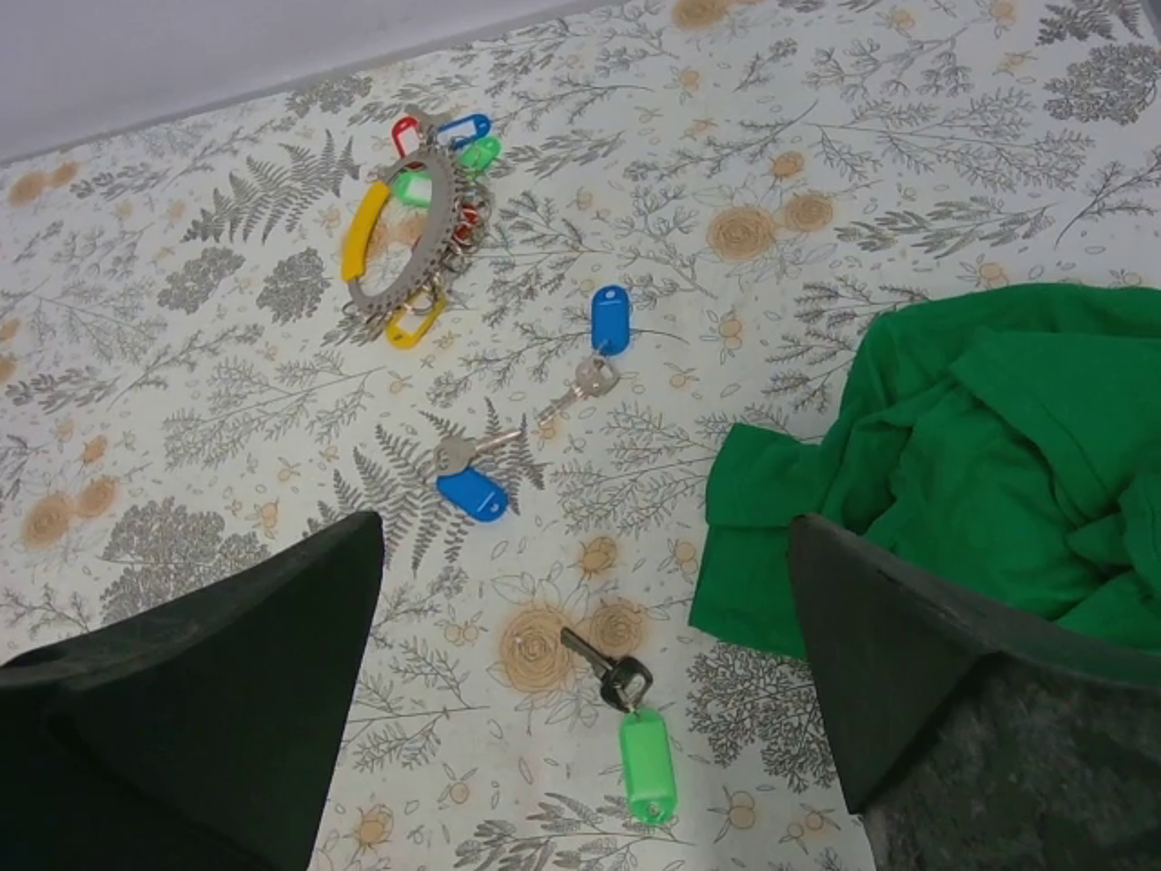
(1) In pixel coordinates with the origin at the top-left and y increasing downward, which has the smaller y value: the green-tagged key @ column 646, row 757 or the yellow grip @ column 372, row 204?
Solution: the yellow grip
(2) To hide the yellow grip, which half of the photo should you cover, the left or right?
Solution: left
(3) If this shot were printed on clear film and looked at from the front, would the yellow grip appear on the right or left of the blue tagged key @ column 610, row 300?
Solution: left
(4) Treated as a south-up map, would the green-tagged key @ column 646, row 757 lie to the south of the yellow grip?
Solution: no
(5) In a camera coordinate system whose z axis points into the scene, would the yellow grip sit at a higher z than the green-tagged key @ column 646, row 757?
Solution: yes
